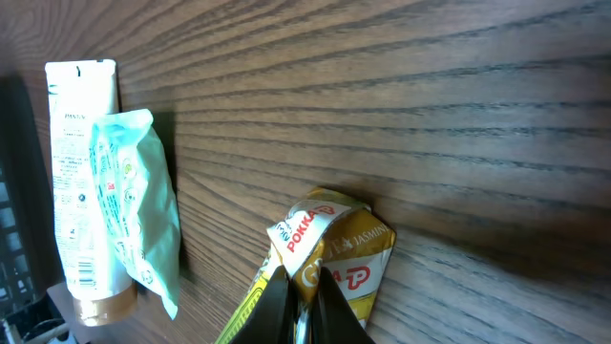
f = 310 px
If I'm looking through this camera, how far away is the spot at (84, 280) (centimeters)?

24.3 cm

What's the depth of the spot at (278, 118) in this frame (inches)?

5.2 in

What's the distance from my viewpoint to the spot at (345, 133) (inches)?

4.5 in

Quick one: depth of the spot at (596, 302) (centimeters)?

7.7 cm

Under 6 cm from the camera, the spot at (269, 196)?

no

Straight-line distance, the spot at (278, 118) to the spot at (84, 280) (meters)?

0.225 m

